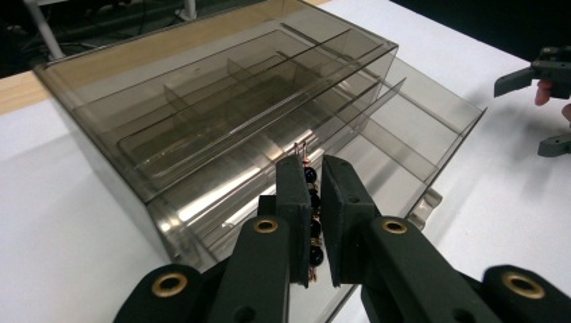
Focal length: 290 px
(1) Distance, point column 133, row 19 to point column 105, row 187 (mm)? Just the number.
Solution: 1866
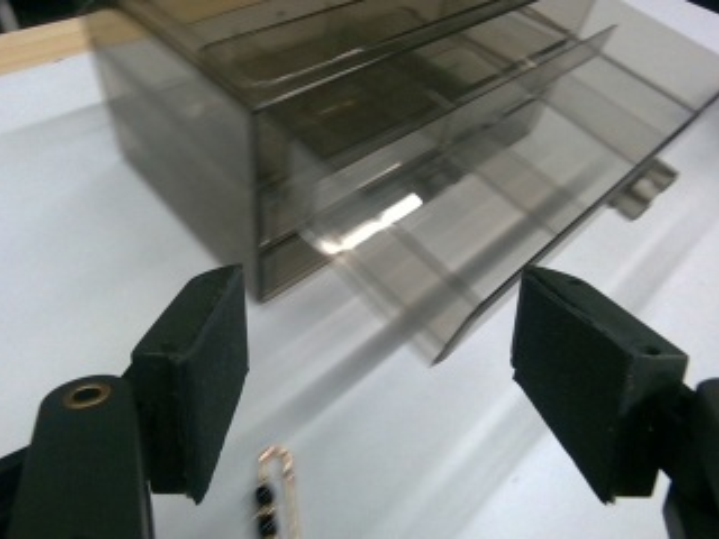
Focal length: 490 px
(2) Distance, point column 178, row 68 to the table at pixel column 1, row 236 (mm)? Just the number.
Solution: 140
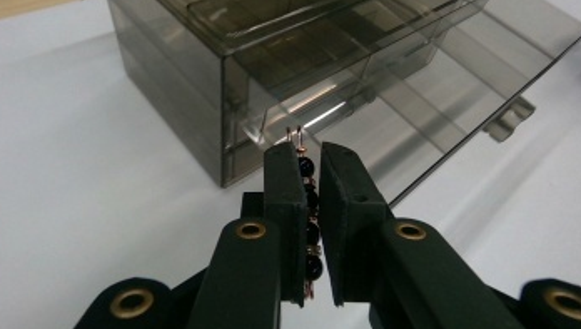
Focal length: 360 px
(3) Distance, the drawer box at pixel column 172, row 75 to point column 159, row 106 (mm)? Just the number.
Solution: 52
